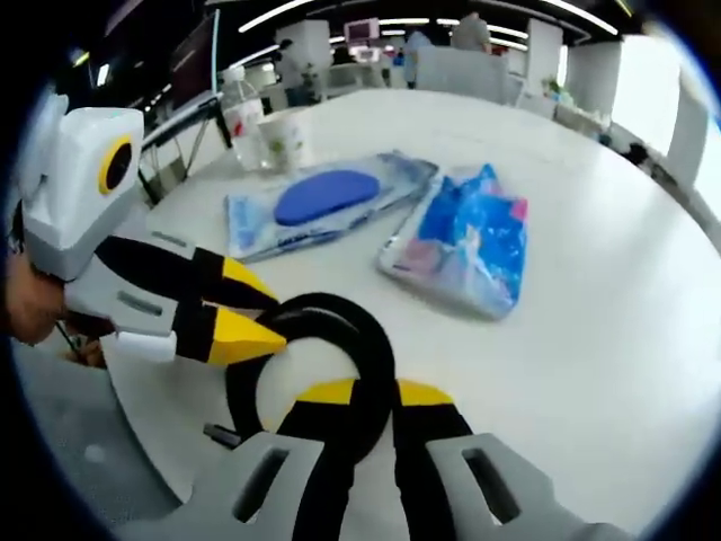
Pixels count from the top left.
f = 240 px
Comparing pixel (425, 284) with pixel (355, 141), the nearer to the camera is pixel (425, 284).
Comparing pixel (434, 168) with pixel (232, 166), the nearer to the camera is pixel (434, 168).
Comparing pixel (256, 344) with pixel (293, 142), the nearer to the camera is pixel (256, 344).
From the viewpoint of this photo, pixel (197, 182) is 34.9 centimeters away.
